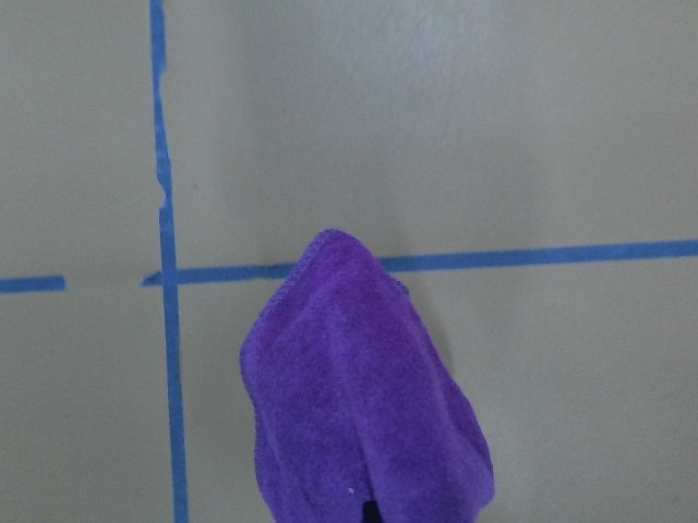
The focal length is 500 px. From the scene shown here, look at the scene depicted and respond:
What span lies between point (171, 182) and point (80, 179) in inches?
2.47

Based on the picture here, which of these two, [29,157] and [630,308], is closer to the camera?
[630,308]

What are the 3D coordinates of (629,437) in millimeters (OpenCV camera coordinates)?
(172, 110, 310)

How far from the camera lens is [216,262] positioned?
12.93 inches

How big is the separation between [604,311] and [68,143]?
0.362 metres

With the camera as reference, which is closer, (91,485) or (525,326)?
(525,326)

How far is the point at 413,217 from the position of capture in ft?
1.045

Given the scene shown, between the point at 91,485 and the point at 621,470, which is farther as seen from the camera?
the point at 91,485

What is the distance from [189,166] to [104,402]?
0.167 m

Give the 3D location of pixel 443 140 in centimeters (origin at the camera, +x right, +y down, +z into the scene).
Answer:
(5.8, -7.5, 31.7)

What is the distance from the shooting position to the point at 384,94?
1.047 feet

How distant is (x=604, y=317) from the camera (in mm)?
310

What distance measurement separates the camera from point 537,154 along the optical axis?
0.312m

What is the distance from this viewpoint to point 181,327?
0.330 metres

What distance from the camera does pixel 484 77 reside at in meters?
0.314

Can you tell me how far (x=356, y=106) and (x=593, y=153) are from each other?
5.90 inches

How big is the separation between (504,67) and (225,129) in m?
0.181

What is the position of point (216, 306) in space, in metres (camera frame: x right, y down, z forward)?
(-0.087, 0.031, 0.329)

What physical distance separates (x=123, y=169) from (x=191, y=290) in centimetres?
9.2

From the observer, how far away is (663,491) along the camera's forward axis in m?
0.309

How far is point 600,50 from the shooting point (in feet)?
1.013
